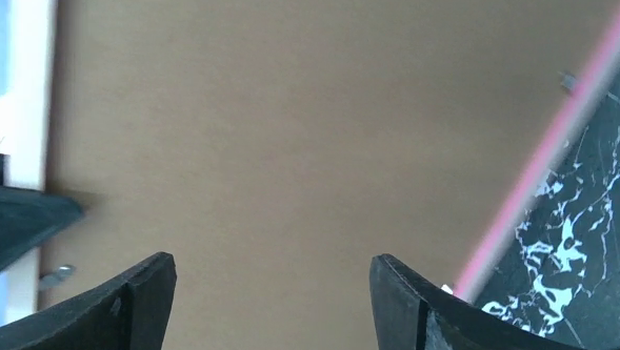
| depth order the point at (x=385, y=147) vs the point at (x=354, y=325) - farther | point at (x=354, y=325) |
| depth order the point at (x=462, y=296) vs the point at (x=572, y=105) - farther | point at (x=462, y=296) |
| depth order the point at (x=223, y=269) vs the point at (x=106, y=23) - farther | point at (x=223, y=269) |
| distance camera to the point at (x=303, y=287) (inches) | 12 |
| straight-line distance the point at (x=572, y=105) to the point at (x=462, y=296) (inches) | 7 |
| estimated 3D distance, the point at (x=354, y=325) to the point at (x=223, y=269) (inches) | 5 |
